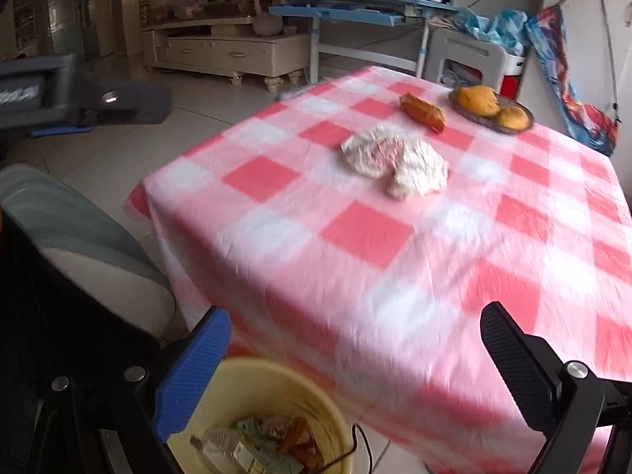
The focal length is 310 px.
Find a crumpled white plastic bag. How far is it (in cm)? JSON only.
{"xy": [396, 159], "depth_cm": 26.6}
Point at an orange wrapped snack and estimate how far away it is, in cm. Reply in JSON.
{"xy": [424, 112], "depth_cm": 37.6}
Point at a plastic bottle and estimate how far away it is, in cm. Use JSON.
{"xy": [215, 455], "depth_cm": 29.8}
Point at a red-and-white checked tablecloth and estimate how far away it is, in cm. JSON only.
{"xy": [406, 287], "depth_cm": 19.8}
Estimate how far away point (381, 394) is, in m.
0.20
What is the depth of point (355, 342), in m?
0.17
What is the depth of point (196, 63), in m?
1.66
